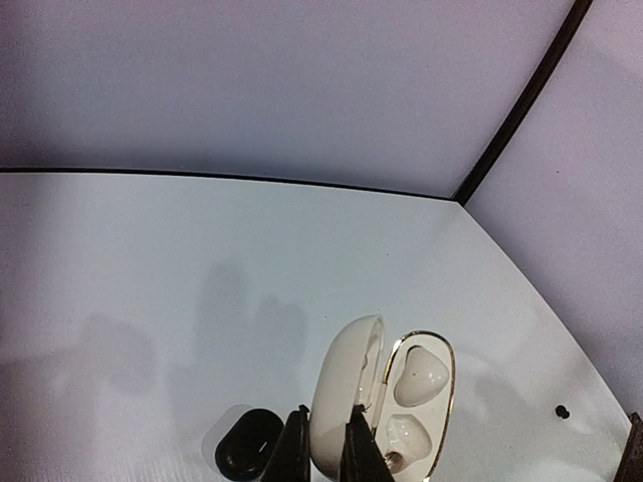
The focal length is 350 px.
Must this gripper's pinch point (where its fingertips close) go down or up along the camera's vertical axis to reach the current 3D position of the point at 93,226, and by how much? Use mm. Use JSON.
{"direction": "up", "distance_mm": 72}

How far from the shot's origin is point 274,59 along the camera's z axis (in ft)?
1.451

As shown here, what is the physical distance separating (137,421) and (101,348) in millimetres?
72

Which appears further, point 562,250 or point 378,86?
point 562,250

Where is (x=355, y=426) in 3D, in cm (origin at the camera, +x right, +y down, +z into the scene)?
(1.1, 4.7, 8.0)

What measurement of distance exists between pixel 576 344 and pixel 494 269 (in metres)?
0.253

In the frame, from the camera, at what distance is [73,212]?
342mm

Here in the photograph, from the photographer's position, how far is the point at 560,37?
57.8cm

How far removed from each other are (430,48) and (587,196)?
482mm

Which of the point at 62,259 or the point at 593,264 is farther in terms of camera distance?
the point at 593,264

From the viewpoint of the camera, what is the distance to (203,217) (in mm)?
427

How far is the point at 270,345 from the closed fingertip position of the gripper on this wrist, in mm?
239

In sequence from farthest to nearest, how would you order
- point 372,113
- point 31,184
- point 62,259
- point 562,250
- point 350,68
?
point 562,250, point 372,113, point 350,68, point 31,184, point 62,259

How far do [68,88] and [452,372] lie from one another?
49.7 cm

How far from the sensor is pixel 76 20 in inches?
11.29

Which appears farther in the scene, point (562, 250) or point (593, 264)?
point (562, 250)

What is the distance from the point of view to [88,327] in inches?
10.04

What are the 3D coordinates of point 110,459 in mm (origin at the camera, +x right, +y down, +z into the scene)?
(-149, 159, 186)

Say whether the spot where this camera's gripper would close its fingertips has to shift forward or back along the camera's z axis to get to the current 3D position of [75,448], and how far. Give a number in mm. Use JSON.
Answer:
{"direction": "forward", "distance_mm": 87}

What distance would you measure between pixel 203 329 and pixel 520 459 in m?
0.396

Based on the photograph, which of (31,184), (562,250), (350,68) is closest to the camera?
(31,184)

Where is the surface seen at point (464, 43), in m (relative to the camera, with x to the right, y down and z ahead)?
(0.286, -0.375, 0.534)

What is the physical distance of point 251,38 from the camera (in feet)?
1.331

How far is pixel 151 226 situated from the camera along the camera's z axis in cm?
37.8

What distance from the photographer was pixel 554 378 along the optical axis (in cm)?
44.4

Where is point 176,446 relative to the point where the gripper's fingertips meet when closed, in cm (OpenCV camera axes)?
(-10.7, 10.1, 12.4)

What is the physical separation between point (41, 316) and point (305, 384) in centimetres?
25.5
